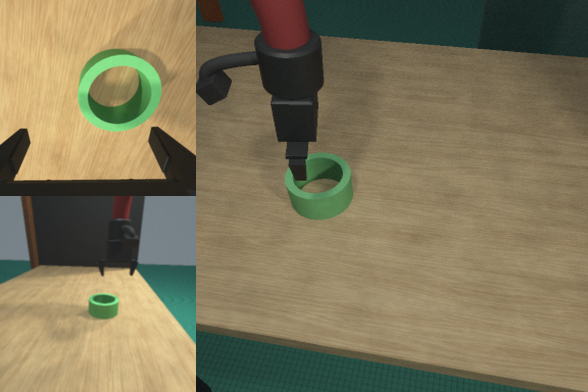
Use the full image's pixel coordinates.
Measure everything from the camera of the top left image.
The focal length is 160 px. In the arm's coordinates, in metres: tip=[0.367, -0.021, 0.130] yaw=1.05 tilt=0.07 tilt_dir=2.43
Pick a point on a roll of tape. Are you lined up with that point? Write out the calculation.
Roll of tape: pixel (128, 109)
Spot straight below the gripper: (87, 93)
Gap right in the picture: about 0.058 m
Gap up in the picture: about -0.039 m
Picture right, in the arm's axes = (cos(yaw), sin(yaw)) = (cos(1.05), sin(1.05)) = (0.498, 0.867)
Picture up, in the arm's axes = (-sin(yaw), cos(yaw)) = (-0.867, 0.498)
Move = gap right * picture right + gap up * picture up = 0.058 * (0.498, 0.867) + (-0.039) * (-0.867, 0.498) = (0.063, 0.031) m
New position = tip + move = (0.367, -0.021) + (0.063, 0.031) = (0.430, 0.010) m
Distance to move = sqrt(0.063^2 + 0.031^2) = 0.070 m
Lined up (within 0.02 m)? 0.070 >= 0.02, so no
